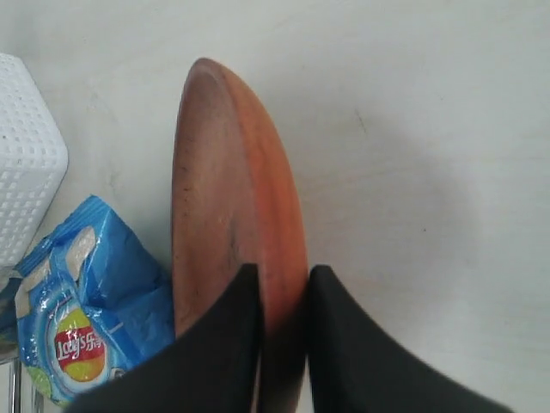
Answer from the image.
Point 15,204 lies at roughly 293 millimeters from the camera.
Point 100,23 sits 268 millimeters from the camera.
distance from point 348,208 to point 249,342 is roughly 101 millimeters
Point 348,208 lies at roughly 172 millimeters from the camera.
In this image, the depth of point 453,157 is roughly 149 millimeters.
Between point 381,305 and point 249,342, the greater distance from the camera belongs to point 381,305.
